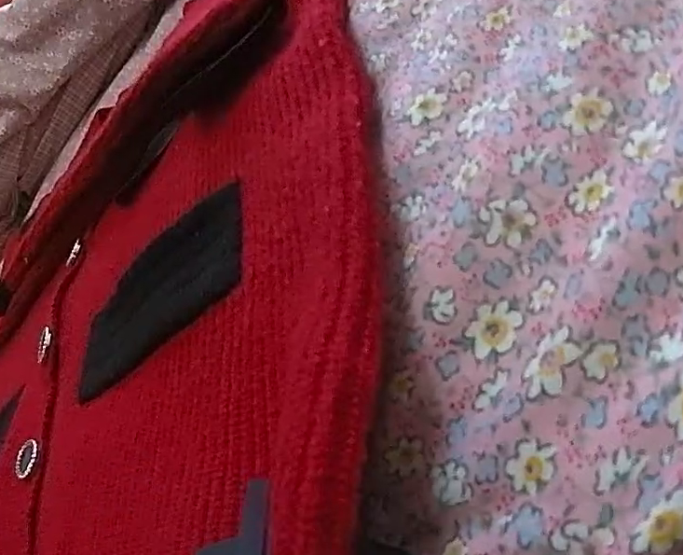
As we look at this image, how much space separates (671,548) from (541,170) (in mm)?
78

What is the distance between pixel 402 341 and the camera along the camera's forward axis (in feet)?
0.407

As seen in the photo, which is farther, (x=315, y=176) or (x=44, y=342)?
(x=44, y=342)

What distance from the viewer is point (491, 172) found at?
123 mm

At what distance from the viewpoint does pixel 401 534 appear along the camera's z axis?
105 mm

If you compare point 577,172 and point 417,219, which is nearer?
point 577,172

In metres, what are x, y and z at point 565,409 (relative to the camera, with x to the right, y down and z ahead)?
(0.039, 0.022, 0.092)

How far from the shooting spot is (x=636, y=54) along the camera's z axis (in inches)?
4.17

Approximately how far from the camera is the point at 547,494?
8.8 centimetres

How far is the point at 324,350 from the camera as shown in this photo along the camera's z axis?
0.363 feet

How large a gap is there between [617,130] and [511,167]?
0.085 feet

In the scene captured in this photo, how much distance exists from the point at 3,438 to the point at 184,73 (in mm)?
244

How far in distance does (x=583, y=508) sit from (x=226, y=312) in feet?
0.389

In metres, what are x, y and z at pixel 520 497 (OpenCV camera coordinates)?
(0.032, 0.037, 0.091)

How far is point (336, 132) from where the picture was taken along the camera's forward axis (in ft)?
0.516

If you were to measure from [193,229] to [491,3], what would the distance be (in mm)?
132

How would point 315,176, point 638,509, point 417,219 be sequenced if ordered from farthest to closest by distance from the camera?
point 315,176
point 417,219
point 638,509

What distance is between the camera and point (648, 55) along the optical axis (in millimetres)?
104

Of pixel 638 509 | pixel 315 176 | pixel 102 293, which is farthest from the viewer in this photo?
pixel 102 293

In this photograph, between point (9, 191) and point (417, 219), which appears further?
point (9, 191)

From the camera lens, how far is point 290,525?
0.288 feet

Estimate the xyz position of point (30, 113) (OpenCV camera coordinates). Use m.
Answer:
(-0.367, -0.210, 0.598)

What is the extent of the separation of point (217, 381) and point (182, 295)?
4.7 cm
